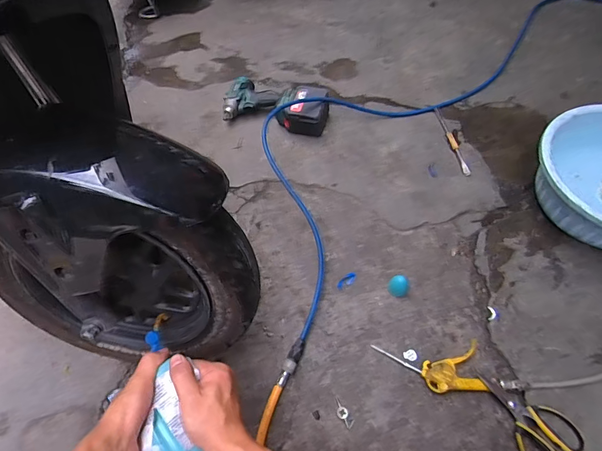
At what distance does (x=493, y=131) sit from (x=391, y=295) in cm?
63.9

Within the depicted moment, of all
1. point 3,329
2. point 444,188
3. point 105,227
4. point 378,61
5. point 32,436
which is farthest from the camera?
point 378,61

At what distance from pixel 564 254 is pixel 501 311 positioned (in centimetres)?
19.9

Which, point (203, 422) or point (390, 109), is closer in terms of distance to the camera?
point (203, 422)

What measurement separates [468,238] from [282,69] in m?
0.805

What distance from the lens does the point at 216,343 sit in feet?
1.860

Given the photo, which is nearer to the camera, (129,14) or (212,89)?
(212,89)

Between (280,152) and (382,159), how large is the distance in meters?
0.275

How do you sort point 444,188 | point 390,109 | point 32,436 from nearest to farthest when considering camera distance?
1. point 32,436
2. point 444,188
3. point 390,109

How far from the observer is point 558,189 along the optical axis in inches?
29.57

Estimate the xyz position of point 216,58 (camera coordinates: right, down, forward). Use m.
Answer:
(-0.288, -0.570, 1.266)

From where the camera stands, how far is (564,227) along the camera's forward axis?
80.3cm

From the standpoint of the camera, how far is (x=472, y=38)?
1281 mm

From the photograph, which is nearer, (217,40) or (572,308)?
(572,308)

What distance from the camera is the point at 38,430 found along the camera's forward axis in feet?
2.157

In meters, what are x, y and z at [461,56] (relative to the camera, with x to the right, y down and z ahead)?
(0.526, -0.556, 1.217)

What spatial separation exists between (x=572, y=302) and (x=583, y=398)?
0.174 m

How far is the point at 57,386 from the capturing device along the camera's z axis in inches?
27.48

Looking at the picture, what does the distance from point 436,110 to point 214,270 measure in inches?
35.49

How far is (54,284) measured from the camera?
1.406 ft

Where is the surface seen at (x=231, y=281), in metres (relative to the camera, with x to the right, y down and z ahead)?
(-0.090, 0.073, 0.478)

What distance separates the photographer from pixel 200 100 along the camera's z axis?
1132 mm

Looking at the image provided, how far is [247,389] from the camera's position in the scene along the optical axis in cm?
70.0
